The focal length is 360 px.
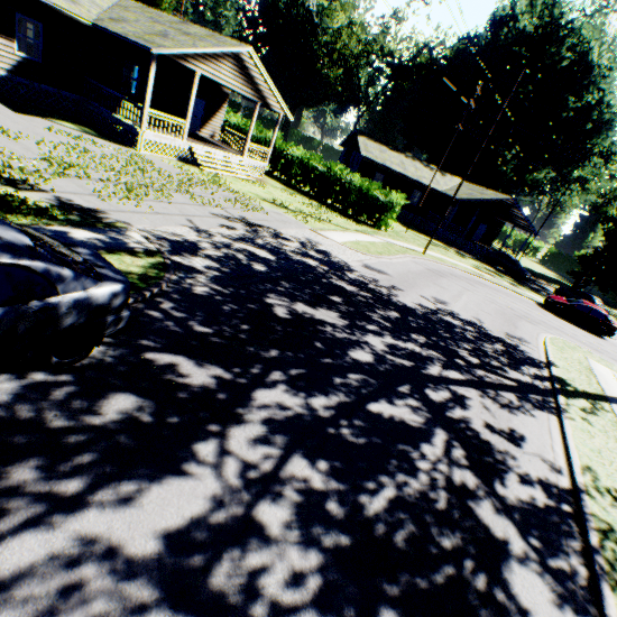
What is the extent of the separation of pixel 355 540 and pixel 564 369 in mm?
13583

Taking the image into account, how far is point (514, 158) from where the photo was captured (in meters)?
50.9

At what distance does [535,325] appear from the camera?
1929cm

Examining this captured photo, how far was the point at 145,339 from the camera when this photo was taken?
6295 mm

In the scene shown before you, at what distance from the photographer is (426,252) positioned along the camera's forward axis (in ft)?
87.3

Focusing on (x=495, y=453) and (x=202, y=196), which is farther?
(x=202, y=196)

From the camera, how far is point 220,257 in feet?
35.0

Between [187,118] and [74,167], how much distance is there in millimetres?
9228

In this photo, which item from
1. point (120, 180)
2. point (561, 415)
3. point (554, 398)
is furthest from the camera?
point (120, 180)

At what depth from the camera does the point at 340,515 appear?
4524mm

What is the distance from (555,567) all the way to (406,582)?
9.24 ft

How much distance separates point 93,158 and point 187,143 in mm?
7059

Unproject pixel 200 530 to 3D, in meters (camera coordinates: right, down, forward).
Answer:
(-1.15, 2.38, 3.79)

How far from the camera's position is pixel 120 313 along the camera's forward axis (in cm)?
550

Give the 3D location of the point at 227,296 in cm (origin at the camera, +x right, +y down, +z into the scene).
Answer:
(-192, -26, 873)

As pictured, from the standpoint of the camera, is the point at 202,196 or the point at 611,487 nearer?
the point at 611,487

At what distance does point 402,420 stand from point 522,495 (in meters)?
2.49

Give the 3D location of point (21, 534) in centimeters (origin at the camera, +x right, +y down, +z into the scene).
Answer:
(-256, 204, 326)

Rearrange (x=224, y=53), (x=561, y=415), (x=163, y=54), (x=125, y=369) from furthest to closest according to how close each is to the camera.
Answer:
(x=224, y=53) → (x=163, y=54) → (x=561, y=415) → (x=125, y=369)

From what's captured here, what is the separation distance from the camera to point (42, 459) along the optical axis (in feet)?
12.8

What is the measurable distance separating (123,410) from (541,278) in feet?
178

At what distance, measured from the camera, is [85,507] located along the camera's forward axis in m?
3.63

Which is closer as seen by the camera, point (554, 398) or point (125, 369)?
point (125, 369)
